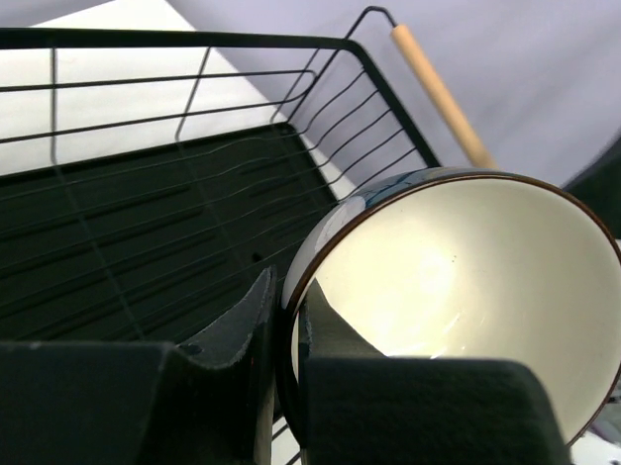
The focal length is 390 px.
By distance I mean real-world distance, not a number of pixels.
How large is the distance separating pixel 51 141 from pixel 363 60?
0.331 m

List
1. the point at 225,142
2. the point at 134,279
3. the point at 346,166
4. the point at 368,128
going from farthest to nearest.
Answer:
the point at 346,166 > the point at 368,128 > the point at 225,142 > the point at 134,279

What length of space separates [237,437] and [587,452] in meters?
0.484

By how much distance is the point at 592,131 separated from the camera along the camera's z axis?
0.453 metres

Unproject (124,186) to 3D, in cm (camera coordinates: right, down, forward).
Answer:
(-18.5, -4.6, 38.2)

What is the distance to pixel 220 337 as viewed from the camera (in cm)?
8.3

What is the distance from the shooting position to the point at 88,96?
0.417m

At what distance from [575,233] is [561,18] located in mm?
399

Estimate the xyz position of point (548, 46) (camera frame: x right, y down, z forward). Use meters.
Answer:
(0.258, -0.203, 0.419)

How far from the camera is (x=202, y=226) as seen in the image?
416 mm

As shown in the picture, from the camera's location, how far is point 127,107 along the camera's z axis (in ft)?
1.432

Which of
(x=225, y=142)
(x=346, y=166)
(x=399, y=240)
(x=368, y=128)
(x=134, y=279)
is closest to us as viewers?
(x=399, y=240)

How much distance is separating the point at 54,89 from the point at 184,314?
8.38 inches

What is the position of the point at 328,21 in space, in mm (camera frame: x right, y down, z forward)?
(23, -274, 500)

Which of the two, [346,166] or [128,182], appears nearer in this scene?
[128,182]

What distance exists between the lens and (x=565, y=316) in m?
0.138

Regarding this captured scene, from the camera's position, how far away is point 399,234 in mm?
162

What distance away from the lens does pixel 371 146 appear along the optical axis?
55.2 cm

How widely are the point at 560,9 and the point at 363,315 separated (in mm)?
418

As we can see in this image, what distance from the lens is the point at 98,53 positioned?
443mm

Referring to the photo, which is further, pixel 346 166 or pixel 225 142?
pixel 346 166

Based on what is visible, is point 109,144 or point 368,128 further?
point 368,128

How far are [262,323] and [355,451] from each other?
0.065m
